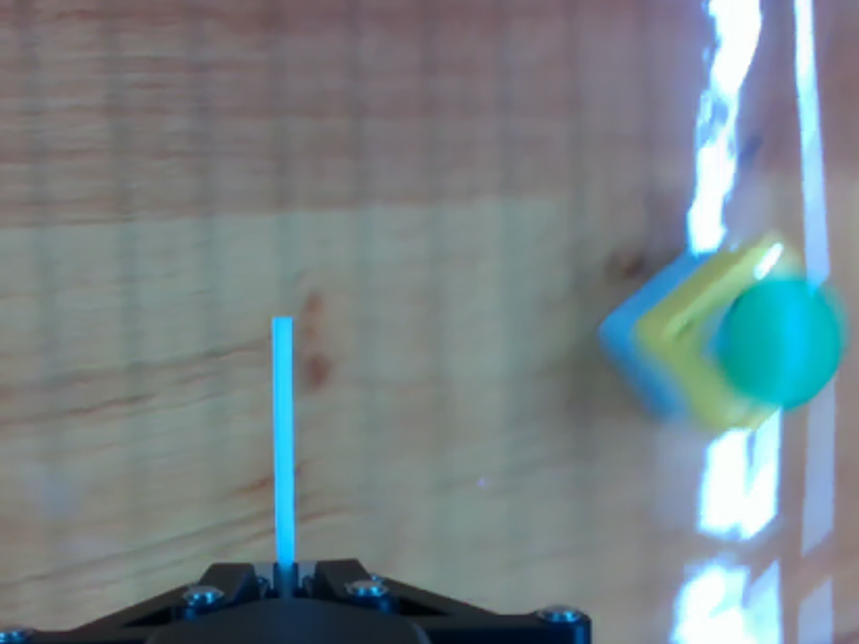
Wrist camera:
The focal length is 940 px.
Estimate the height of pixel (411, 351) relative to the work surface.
It's 0.0 centimetres up.
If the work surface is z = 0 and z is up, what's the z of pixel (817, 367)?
It's 9.0 centimetres up.
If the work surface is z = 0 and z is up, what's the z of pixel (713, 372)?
It's 7.1 centimetres up.
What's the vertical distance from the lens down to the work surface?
The camera is at 47.8 centimetres.
